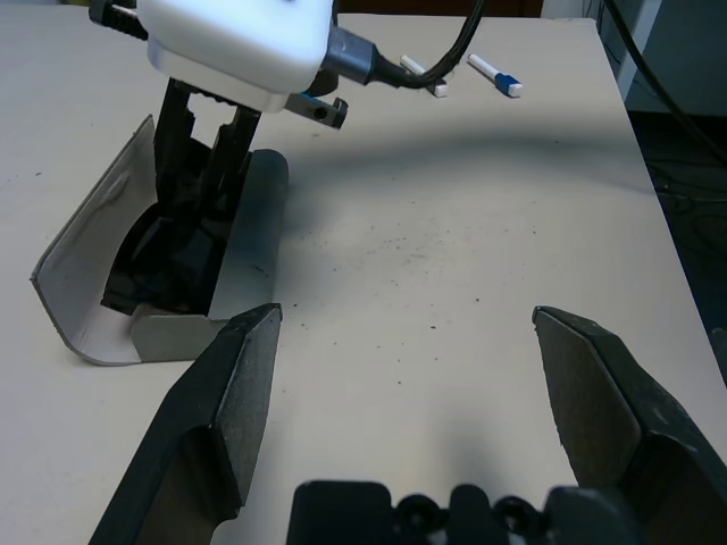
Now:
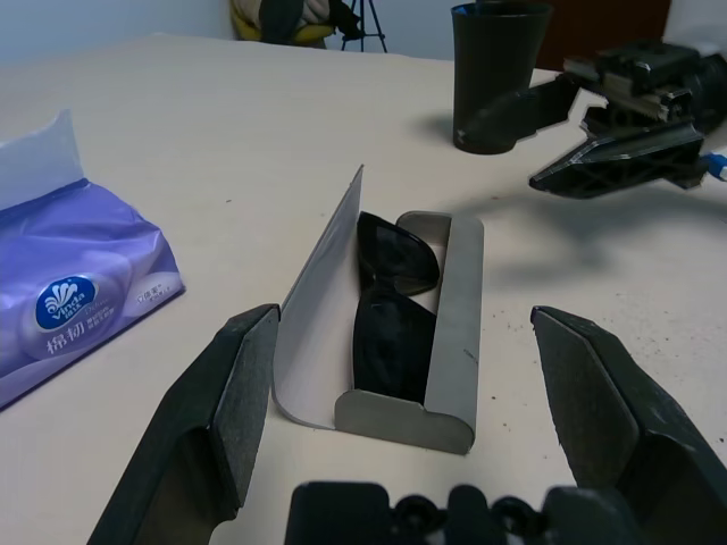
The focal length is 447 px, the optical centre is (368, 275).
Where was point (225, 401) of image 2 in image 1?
on the gripper
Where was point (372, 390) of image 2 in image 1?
[160, 312]
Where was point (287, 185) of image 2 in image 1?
[100, 153]
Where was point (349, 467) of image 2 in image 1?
[153, 391]
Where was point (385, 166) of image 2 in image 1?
[205, 121]
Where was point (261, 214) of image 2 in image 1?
[70, 184]
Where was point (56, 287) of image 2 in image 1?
out of view
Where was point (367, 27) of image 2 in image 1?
out of view
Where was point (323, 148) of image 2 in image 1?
[140, 112]
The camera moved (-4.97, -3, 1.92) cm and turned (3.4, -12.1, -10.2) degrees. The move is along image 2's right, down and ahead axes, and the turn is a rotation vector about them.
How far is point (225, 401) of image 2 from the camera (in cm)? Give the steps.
In image 1: it moves with the camera, so can't triangulate
Depth by eye ≈ 8.2 cm
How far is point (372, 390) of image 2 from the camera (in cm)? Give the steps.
In image 1: (160, 312)
Lens distortion: small
With the camera's turn undone = (160, 312) rotated by (-3.4, 12.1, 10.2) degrees = (260, 308)
Parallax in x = 260 - 372 = -112 px
Pixels from centre = 260 - 368 = -108 px
Depth = (focal length * move right - pixels from centre * move ahead) / parallax = (447 * (-4.97) - (-108) * 1.92) / (-112) = (-2221.59 - (-207.36)) / (-112) = -2014.23 / (-112) = 18.0 cm
